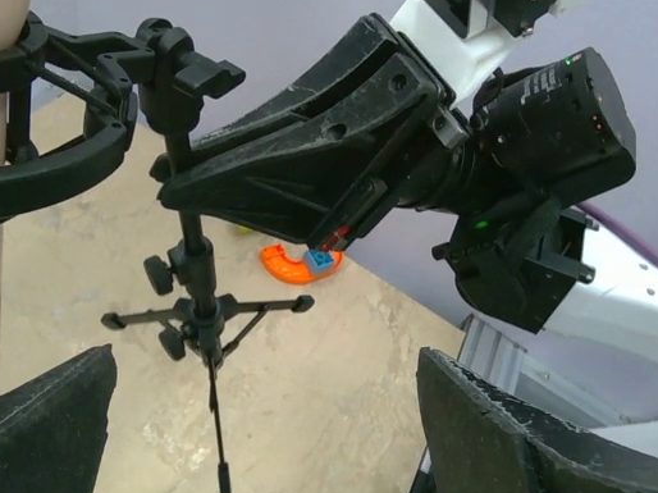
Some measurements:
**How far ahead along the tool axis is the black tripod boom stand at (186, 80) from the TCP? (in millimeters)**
about 83 millimeters

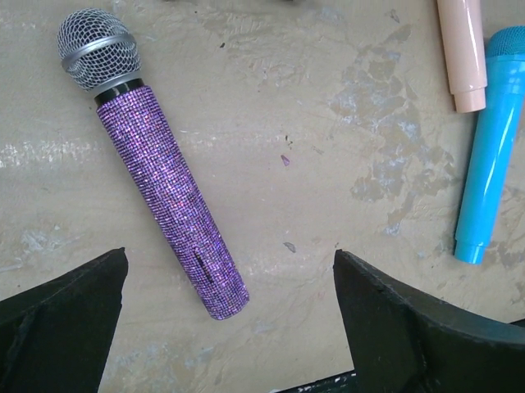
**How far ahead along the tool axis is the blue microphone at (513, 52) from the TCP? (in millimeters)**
about 237 millimeters

